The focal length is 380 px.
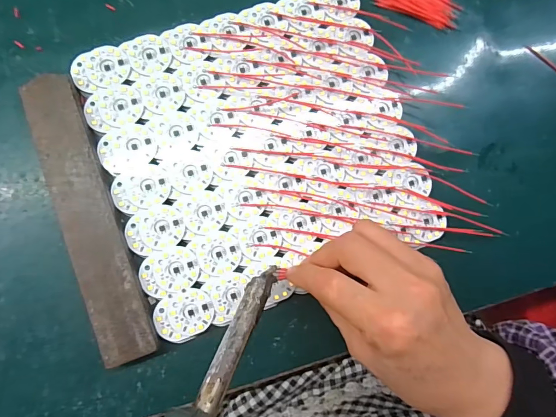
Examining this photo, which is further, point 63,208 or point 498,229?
point 498,229

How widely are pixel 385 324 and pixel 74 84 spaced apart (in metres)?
0.26

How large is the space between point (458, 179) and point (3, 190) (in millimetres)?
339

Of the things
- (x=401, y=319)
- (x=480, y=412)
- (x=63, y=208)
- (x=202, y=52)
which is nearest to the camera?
(x=401, y=319)

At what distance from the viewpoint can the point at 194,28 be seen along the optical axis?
285 millimetres

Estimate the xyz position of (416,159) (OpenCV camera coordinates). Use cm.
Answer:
(10.7, -3.8, 28.9)

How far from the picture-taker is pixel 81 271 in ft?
0.84

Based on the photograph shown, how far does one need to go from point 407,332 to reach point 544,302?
1.523ft

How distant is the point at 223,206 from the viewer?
0.27 metres

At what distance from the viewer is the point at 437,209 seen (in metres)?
0.29

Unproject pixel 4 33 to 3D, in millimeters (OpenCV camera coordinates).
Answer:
(-200, -128, 279)

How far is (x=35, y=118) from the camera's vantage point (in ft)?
0.85

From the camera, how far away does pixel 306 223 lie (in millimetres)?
278

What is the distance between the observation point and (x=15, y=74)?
27.6 cm

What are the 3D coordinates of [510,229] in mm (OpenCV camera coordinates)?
(187, 16, 301)

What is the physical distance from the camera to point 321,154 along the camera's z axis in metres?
0.28

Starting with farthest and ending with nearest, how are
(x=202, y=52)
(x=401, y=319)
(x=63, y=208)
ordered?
(x=202, y=52) → (x=63, y=208) → (x=401, y=319)

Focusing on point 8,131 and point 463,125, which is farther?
point 463,125

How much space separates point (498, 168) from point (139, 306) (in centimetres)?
29.5

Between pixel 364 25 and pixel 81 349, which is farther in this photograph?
pixel 364 25

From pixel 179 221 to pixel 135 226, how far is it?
0.03 meters

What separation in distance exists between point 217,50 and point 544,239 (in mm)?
301

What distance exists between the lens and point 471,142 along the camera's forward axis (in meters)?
0.30
